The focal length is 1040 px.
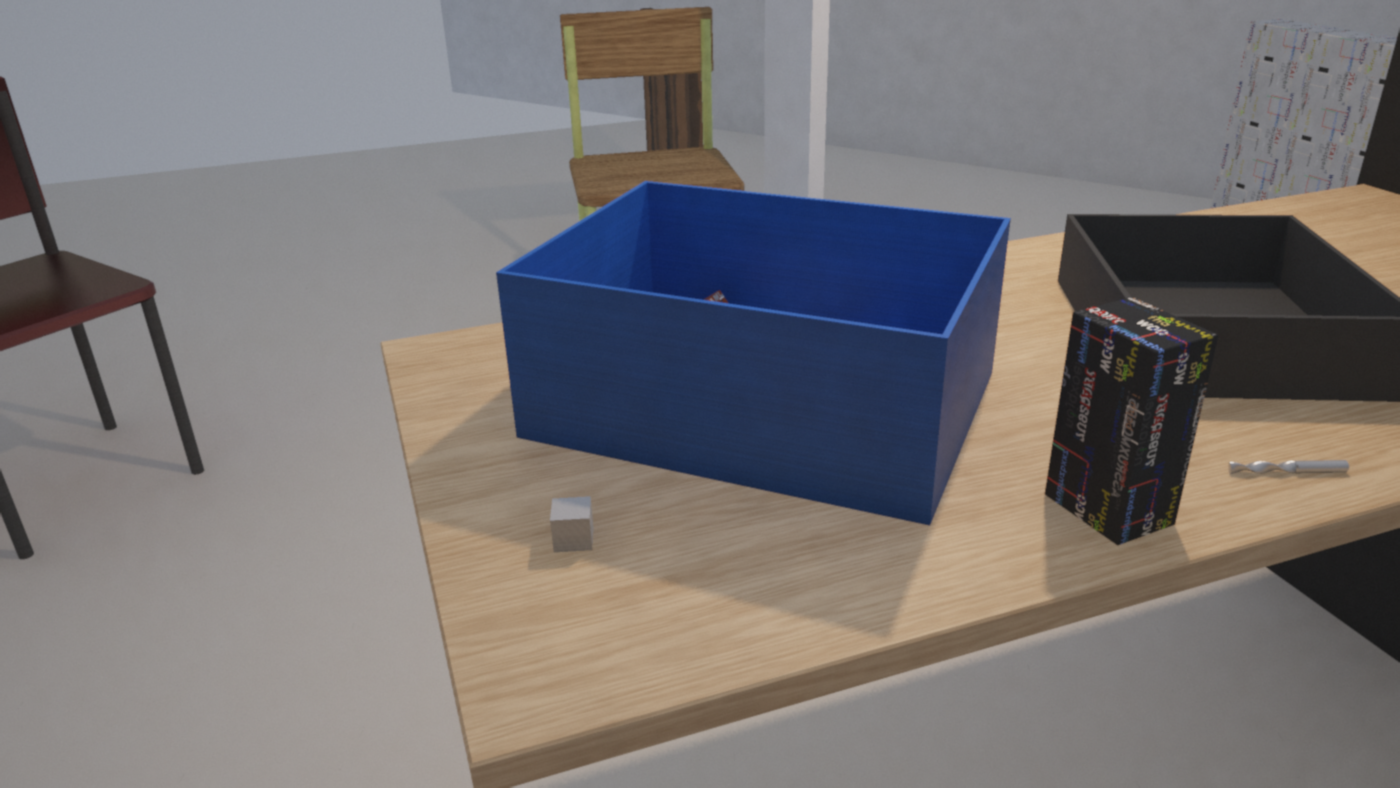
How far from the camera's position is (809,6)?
2.20 meters

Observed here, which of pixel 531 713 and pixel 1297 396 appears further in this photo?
pixel 1297 396

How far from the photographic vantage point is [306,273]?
3504mm

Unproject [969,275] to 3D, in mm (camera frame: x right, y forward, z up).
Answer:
(274, 1053, 121)

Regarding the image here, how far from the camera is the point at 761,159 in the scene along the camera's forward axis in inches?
182.54

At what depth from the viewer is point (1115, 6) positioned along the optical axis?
3900mm

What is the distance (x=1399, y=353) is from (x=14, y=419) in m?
2.92

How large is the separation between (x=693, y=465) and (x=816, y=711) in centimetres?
89.5

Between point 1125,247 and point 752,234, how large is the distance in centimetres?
49.4

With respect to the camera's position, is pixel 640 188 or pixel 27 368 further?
pixel 27 368

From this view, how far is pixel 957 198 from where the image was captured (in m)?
4.06

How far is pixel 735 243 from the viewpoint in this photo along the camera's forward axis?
1.14 meters

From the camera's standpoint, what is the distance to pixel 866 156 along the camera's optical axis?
182.56 inches

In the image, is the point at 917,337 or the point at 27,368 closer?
the point at 917,337

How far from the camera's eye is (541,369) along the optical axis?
0.95m

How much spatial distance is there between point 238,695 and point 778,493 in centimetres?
126.2

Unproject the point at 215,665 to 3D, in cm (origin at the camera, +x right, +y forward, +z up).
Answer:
(-84.5, 180.6, -47.4)
